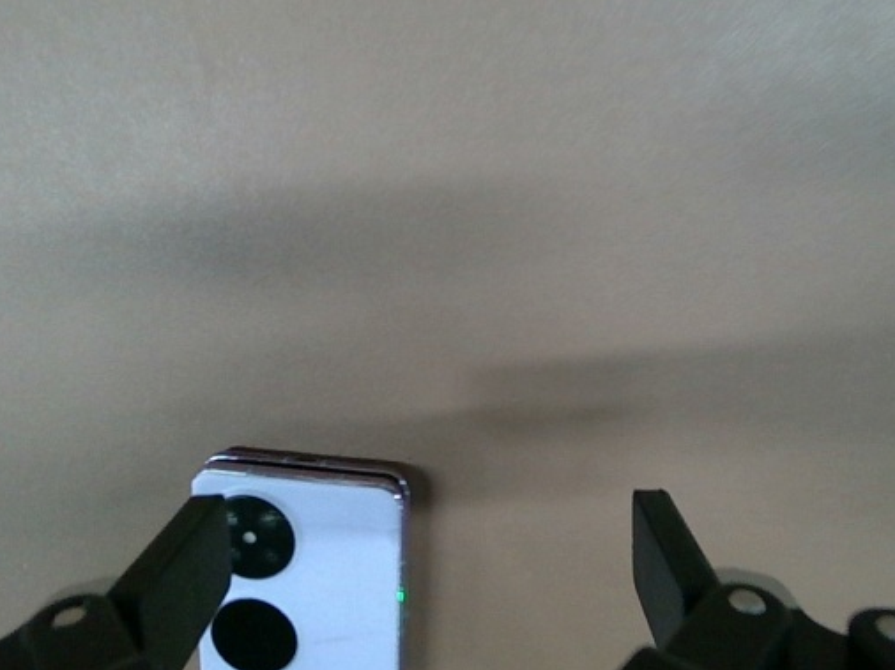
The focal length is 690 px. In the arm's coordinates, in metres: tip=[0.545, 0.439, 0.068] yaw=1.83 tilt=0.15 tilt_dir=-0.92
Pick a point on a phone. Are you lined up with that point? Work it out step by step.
Phone: at (313, 607)
Going straight down, the gripper lands at: (471, 395)
Error right in the image ≈ -0.054 m
Error up in the image ≈ -0.074 m
Image right, in the arm's axes = (cos(yaw), sin(yaw)) = (cos(1.83), sin(1.83)) = (-0.256, 0.967)
Image up, in the arm's axes = (-sin(yaw), cos(yaw)) = (-0.967, -0.256)
Move = error right × image right + error up × image up = -0.054 × (-0.256, 0.967) + (-0.074) × (-0.967, -0.256) = (0.085, -0.033) m
New position = tip + move = (0.545, 0.439) + (0.085, -0.033) = (0.630, 0.406) m
Distance to move = √(0.085² + (-0.033)²) = 0.091 m
Lined up (within 0.02 m)? 0.091 ≥ 0.02, so no
